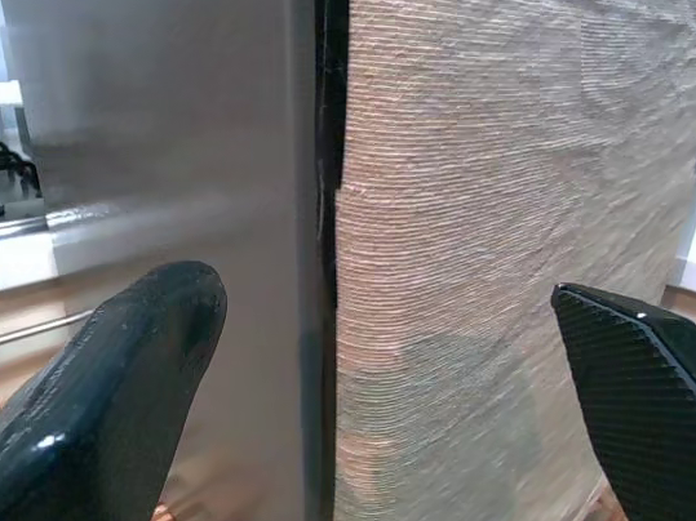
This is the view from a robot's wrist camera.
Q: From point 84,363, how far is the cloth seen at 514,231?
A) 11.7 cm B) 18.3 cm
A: B) 18.3 cm
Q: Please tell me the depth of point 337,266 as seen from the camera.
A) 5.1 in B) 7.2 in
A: B) 7.2 in
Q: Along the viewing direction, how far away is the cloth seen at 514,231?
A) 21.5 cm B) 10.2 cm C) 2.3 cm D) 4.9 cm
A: A) 21.5 cm
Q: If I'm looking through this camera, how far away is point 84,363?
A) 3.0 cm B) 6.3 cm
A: B) 6.3 cm
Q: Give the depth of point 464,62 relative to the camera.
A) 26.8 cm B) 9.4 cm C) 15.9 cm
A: C) 15.9 cm
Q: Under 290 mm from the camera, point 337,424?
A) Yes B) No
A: A) Yes
